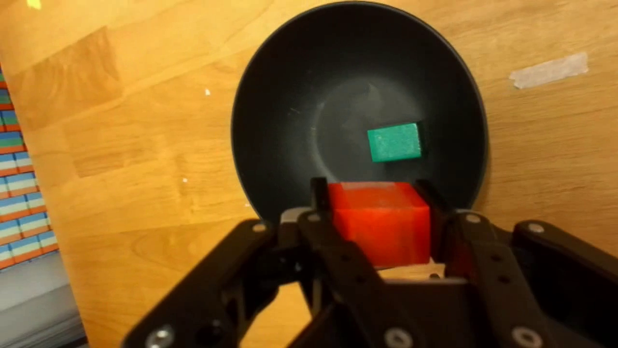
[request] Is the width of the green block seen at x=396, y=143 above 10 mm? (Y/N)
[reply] Y
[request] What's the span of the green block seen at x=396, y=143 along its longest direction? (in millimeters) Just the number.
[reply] 37
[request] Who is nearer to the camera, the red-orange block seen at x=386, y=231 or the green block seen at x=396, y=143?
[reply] red-orange block
